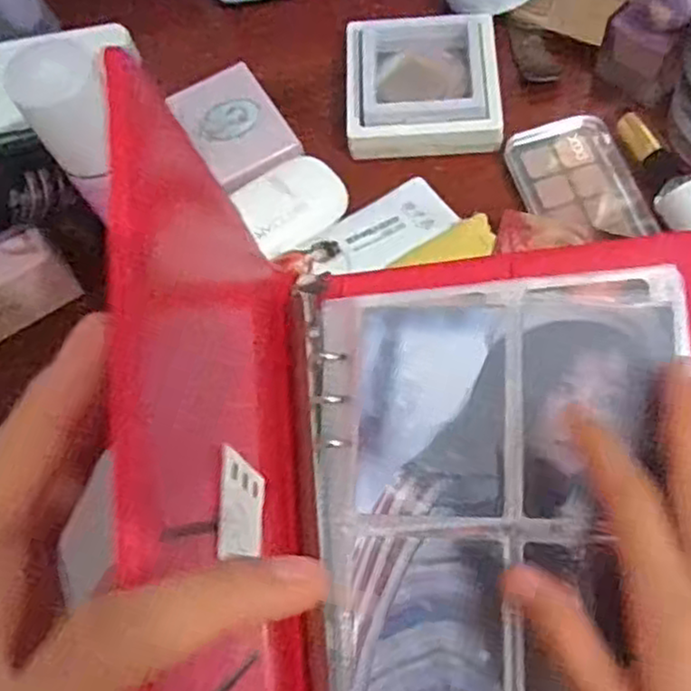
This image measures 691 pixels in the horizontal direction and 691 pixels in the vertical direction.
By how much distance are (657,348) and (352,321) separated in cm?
12.9

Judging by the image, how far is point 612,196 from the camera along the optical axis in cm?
38.7

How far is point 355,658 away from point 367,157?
0.27 meters

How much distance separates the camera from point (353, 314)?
319mm

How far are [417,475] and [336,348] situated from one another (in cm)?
6.7

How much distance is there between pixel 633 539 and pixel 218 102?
33.0 cm

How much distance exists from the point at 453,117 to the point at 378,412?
7.65 inches

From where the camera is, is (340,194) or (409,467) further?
(340,194)

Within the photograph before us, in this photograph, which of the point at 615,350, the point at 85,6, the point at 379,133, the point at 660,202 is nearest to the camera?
the point at 615,350

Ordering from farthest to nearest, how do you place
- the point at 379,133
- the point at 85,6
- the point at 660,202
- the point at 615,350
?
the point at 85,6, the point at 379,133, the point at 660,202, the point at 615,350

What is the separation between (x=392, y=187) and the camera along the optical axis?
0.41 metres

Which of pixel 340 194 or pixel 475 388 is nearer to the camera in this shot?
pixel 475 388

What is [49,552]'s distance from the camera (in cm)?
15.1

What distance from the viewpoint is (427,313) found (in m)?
0.31

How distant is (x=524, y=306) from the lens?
302 millimetres

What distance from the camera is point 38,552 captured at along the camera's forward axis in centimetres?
15.0

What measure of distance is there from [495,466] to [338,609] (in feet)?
0.29

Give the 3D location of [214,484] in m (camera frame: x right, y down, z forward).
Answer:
(-0.035, 0.038, 0.200)

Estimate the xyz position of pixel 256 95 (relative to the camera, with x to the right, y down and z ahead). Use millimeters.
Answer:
(-50, -145, 425)

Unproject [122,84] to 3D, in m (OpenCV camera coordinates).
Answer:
(-0.049, -0.058, 0.166)

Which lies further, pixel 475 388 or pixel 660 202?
pixel 660 202

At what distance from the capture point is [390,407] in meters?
0.31

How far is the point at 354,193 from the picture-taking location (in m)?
0.41
